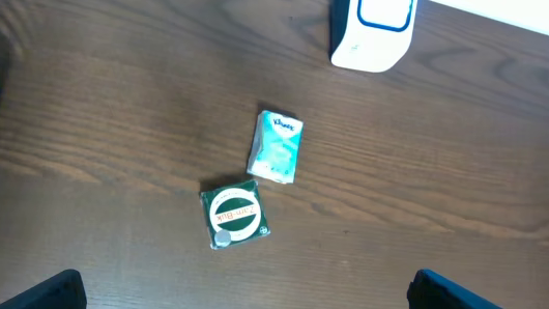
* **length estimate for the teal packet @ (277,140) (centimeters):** 7.6
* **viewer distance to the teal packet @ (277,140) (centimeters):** 38.0
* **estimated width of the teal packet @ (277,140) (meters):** 0.053
